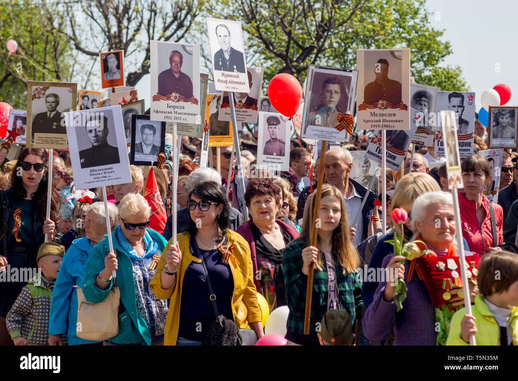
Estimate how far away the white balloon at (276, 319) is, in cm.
453.1
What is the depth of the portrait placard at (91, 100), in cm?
871.9
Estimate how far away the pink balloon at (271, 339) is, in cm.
410.5
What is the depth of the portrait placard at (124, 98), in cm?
788.3
